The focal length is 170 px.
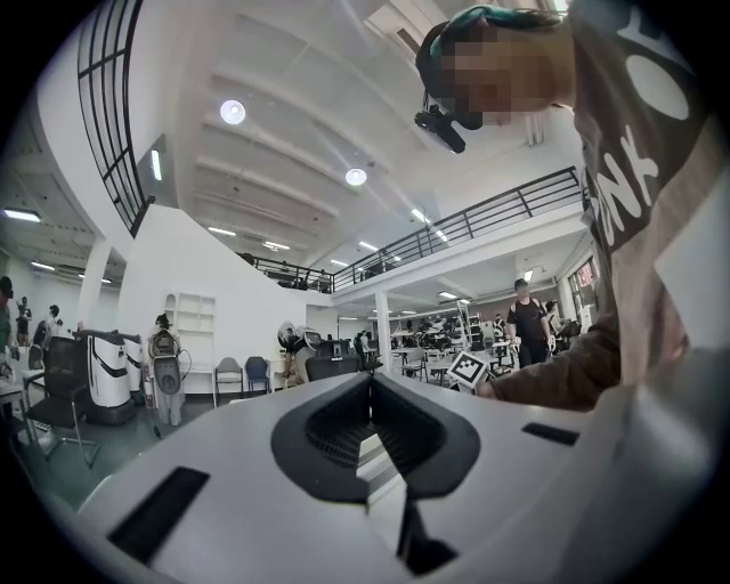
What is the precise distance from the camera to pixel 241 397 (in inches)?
93.77

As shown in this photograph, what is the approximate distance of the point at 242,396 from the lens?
2408 millimetres
